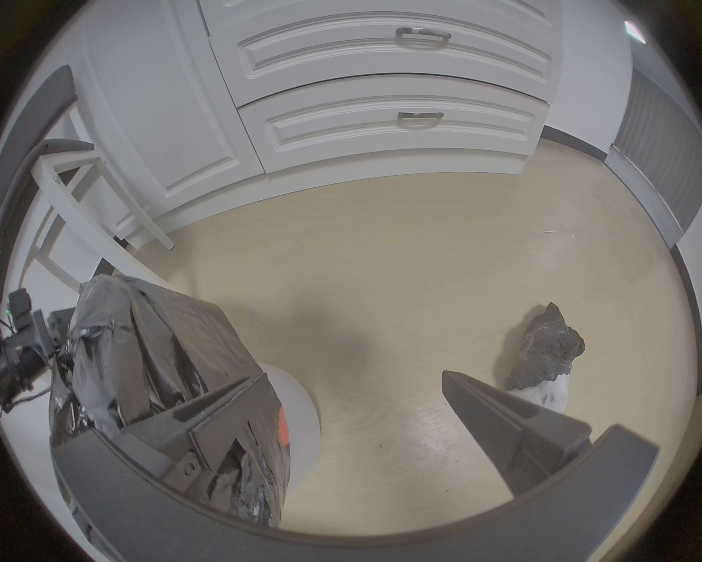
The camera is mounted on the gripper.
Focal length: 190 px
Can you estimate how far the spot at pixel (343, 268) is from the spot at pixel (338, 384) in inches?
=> 7.8 in
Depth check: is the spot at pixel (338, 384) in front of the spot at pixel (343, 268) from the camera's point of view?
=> yes
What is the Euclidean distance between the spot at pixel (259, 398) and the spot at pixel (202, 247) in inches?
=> 21.9 in
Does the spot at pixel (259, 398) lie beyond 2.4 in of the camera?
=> yes
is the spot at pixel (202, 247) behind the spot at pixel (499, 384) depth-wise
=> yes
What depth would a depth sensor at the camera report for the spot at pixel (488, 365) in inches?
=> 9.0 in
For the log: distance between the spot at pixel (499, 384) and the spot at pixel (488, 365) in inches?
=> 1.3 in
